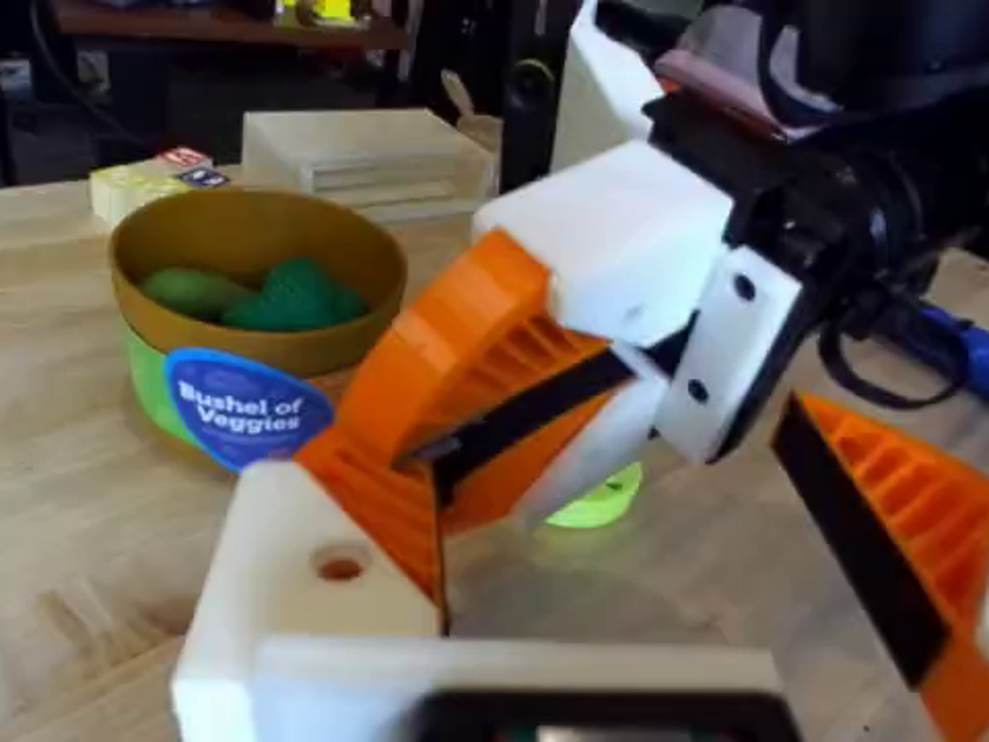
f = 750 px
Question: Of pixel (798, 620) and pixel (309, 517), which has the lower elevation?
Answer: Pixel (798, 620)

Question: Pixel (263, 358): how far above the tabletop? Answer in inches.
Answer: 3.5 in

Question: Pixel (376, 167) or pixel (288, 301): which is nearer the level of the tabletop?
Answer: Pixel (376, 167)

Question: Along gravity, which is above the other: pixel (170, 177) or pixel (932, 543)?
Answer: Pixel (932, 543)

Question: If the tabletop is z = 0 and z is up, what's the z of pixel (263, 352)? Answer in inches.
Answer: 3.6 in

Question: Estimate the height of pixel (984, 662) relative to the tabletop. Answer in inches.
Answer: 8.5 in

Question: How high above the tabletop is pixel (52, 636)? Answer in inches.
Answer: 0.0 in

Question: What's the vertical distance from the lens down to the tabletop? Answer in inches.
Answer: 10.9 in

